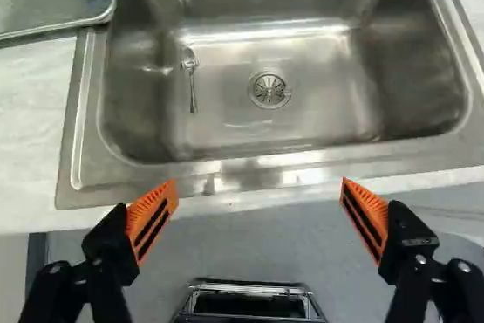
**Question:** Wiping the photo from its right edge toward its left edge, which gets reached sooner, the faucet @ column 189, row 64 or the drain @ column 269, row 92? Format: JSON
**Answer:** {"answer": "the drain"}

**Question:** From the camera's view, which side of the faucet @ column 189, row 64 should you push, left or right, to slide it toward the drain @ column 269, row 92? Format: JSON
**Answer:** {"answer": "left"}

